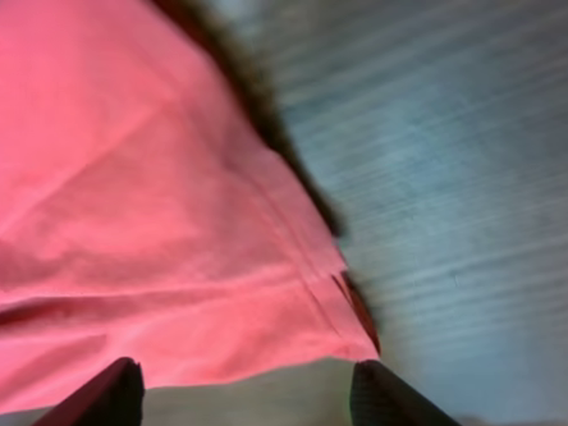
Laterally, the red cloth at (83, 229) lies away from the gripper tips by 7.0 cm to the left.
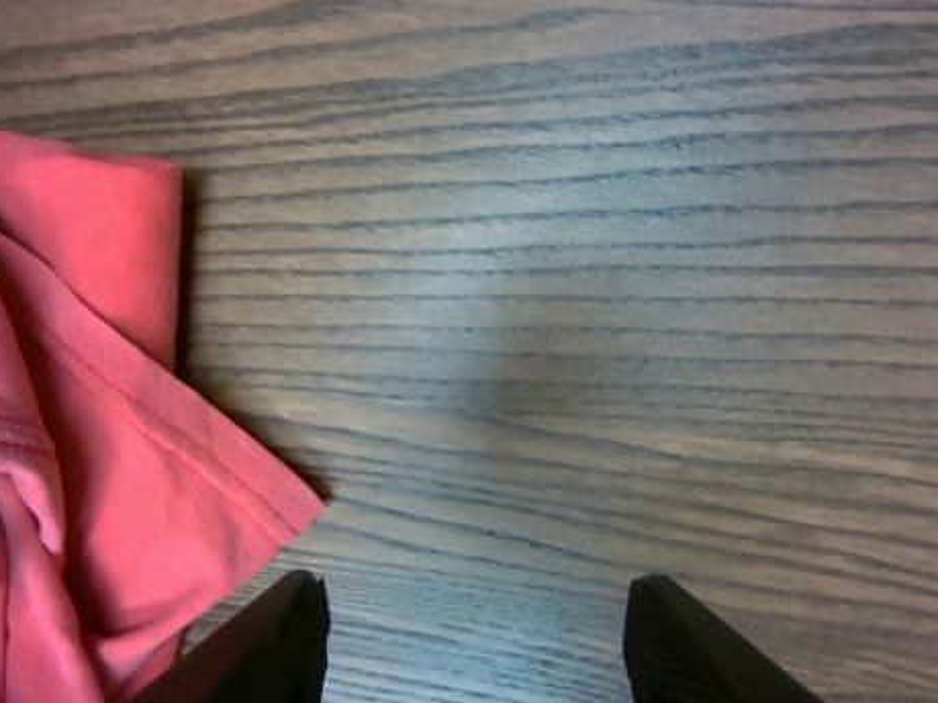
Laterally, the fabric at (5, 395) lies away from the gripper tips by 11.6 cm to the left.
